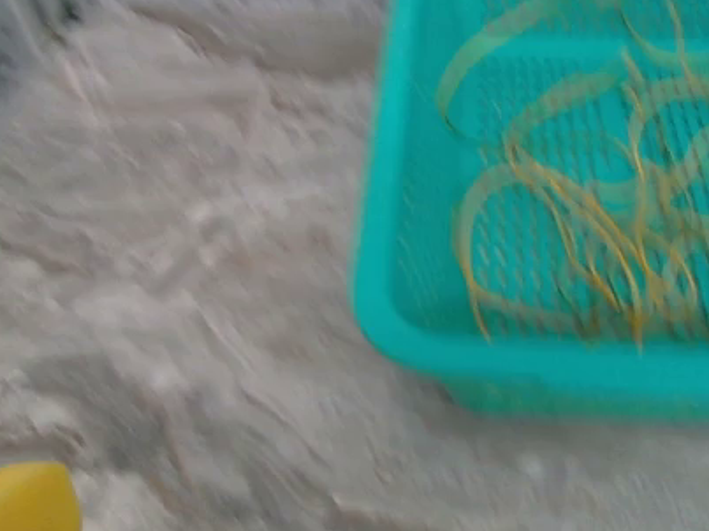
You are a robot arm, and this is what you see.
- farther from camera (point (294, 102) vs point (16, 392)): point (294, 102)
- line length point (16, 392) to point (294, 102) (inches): 9
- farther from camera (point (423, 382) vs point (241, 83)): point (241, 83)
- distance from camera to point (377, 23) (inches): 20
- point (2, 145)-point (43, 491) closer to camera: point (43, 491)
